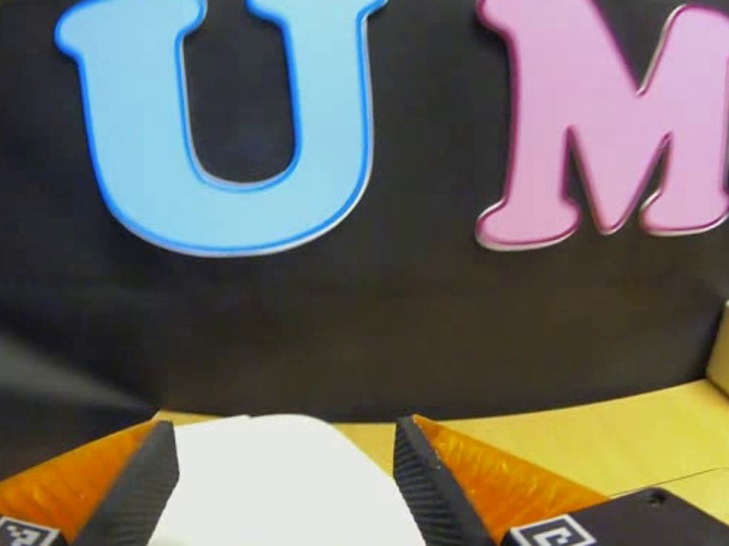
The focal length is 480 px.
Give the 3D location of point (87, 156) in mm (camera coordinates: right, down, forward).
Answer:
(-286, -133, 414)

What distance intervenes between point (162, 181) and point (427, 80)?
28.3 cm

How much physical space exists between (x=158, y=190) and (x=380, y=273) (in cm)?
25.2

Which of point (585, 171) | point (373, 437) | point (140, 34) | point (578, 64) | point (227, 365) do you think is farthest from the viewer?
point (373, 437)

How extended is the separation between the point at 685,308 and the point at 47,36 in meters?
0.889

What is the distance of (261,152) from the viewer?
425mm

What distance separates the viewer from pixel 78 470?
0.331 feet

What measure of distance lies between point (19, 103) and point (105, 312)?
305 millimetres

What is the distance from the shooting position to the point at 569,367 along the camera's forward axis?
606mm

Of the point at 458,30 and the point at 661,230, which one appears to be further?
the point at 661,230

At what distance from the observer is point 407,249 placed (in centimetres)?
49.1

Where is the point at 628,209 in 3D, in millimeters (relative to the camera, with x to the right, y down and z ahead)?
(304, -70, 476)

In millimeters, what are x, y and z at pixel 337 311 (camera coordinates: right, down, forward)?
(-29, 49, 529)

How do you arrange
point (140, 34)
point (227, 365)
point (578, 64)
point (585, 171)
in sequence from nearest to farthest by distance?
point (140, 34) → point (578, 64) → point (585, 171) → point (227, 365)

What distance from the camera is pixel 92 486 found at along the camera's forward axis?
0.095m

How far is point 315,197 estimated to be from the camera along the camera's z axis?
17.62 inches

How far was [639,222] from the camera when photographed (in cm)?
48.7

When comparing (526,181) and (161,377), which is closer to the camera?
(526,181)

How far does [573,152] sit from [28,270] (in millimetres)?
649

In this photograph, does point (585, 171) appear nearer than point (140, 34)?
No

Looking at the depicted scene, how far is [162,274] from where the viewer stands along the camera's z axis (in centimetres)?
49.1

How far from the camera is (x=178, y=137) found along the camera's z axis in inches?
16.08

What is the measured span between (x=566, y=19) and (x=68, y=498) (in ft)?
1.697
